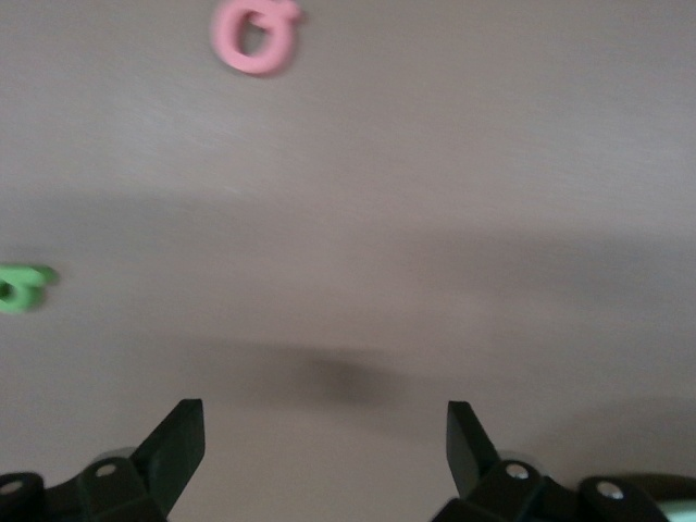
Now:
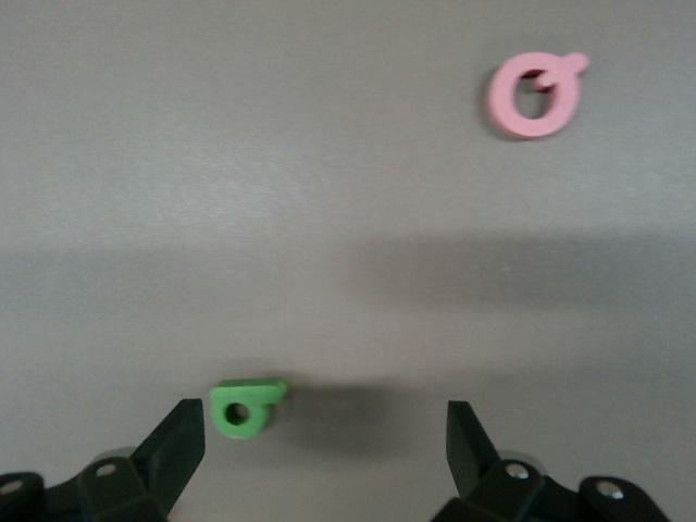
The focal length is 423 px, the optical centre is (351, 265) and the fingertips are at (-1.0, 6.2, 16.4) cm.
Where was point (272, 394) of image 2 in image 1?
[34, 277]
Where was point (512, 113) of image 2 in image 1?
[230, 48]
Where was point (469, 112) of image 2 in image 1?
[203, 44]
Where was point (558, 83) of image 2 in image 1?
[273, 25]
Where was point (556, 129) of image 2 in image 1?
[272, 69]
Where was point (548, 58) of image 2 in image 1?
[264, 1]
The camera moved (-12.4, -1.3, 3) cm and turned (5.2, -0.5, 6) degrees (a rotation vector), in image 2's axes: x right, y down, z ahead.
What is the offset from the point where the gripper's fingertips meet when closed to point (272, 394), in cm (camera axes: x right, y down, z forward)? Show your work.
In image 1: (34, 277)
Lens distortion: small
Corrected for the turn = (34, 277) rotated by (-5.2, 0.5, -6) degrees = (42, 348)
Disparity in x = 42 - 272 = -230 px
Pixels from centre = 42 - 351 = -309 px
Depth = (focal length * move right - pixels from centre * move ahead) / disparity = (423 * (-12.4) - (-309) * 3) / (-230) = (-5245.2 - (-927)) / (-230) = -4318.2 / (-230) = 18.8 cm
Right of the camera = (x - centre x) * depth / focal length = (272 - 351) * 18.8 / 423 = -3.5 cm
Down from the camera = (y - centre y) * depth / focal length = (394 - 265) * 18.8 / 423 = 5.7 cm
From the fingertips = (right, down, depth) - fingertips = (-3.5, 5.7, 18.8) - (-1.0, 6.2, 16.4) = (-2.5, -0.5, 2.4) cm
Would closing now pinch that exact spot? no
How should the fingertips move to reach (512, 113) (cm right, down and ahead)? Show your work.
In image 1: (230, 48)
Lens distortion: small
Corrected for the turn = (230, 48) rotated by (-5.2, 0.5, -6) degrees = (220, 108)
Disparity in x = 220 - 512 = -292 px
Pixels from centre = 220 - 351 = -131 px
Depth = (focal length * move right - pixels from centre * move ahead) / disparity = (423 * (-12.4) - (-131) * 3) / (-292) = (-5245.2 - (-393)) / (-292) = -4852.2 / (-292) = 16.6 cm
Right of the camera = (x - centre x) * depth / focal length = (512 - 351) * 16.6 / 423 = 6.3 cm
Down from the camera = (y - centre y) * depth / focal length = (113 - 265) * 16.6 / 423 = -6.0 cm
From the fingertips = (right, down, depth) - fingertips = (6.3, -6.0, 16.6) - (-1.0, 6.2, 16.4) = (7.3, -12.2, 0.2) cm
Would closing now pinch that exact spot? no
